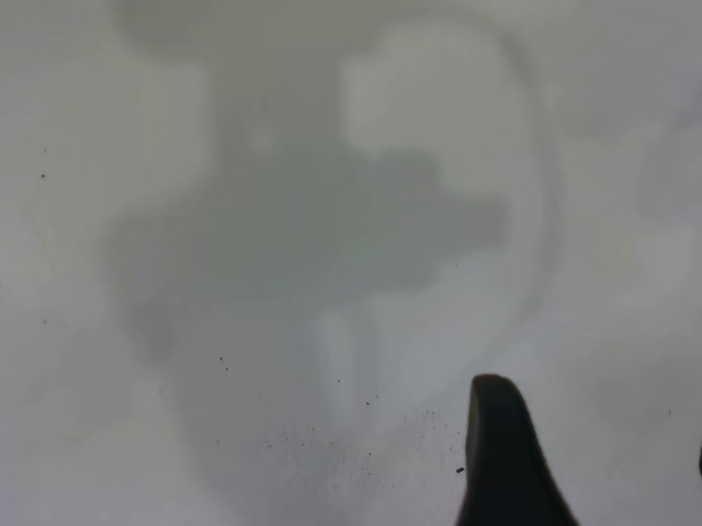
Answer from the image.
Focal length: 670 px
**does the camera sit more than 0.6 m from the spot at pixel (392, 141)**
no

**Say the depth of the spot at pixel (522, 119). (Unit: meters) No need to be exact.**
0.27

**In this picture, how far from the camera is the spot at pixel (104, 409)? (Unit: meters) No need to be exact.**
0.29

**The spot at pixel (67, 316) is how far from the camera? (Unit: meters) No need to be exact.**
0.27

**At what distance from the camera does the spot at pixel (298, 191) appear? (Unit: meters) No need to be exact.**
0.27

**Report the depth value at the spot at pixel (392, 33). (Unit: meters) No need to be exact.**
0.26

